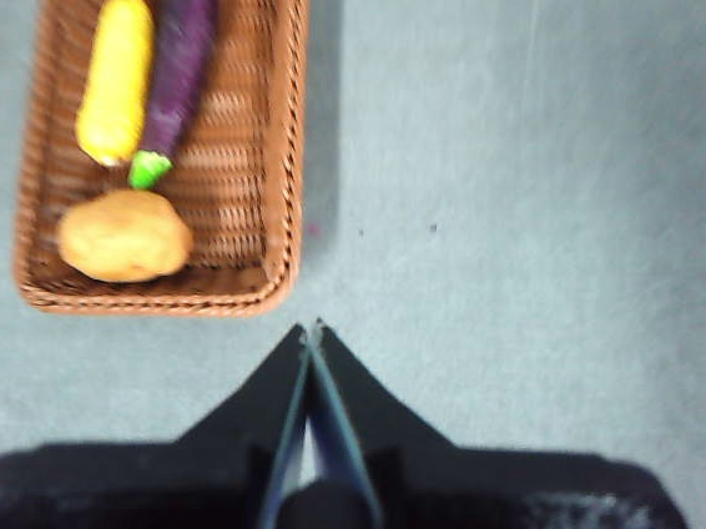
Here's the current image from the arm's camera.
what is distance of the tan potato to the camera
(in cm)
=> 35.6 centimeters
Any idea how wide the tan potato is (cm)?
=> 8.7 centimeters
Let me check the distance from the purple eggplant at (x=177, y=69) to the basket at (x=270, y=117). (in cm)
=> 7.3 centimeters
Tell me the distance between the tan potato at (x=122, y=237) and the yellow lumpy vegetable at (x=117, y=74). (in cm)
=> 12.4 centimeters
